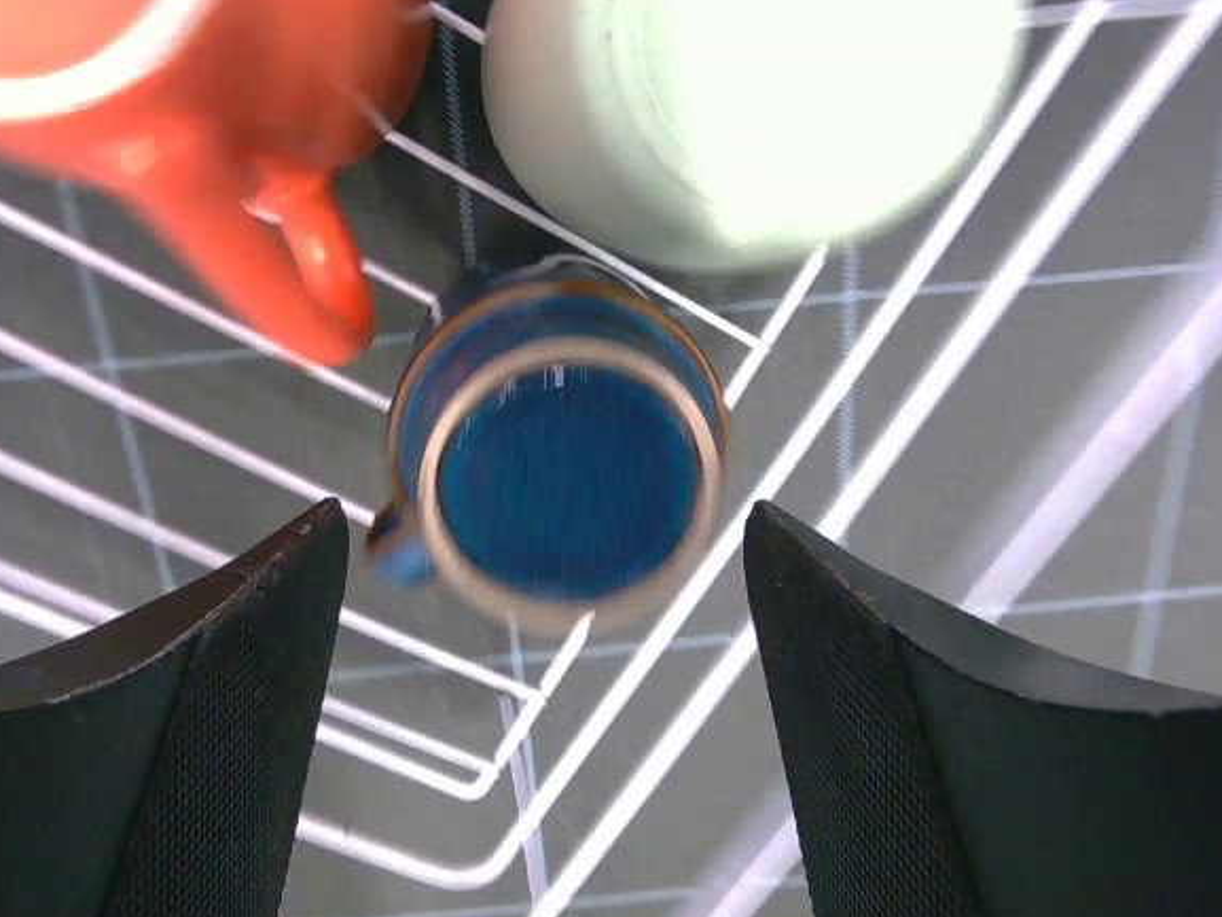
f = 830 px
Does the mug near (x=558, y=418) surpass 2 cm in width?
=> Yes
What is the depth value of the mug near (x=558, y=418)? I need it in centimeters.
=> 13.0 cm
